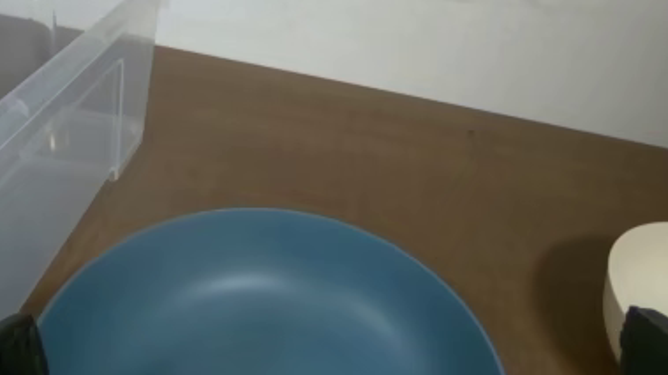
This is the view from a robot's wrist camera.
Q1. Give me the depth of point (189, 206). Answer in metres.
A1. 0.397 metres

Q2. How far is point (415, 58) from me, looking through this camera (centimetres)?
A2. 59.4 centimetres

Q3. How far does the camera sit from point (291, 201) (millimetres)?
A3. 423 millimetres

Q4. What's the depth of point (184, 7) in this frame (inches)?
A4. 23.1 inches

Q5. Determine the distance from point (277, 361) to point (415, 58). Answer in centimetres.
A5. 38.2 centimetres

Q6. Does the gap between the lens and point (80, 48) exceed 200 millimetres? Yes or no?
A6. Yes

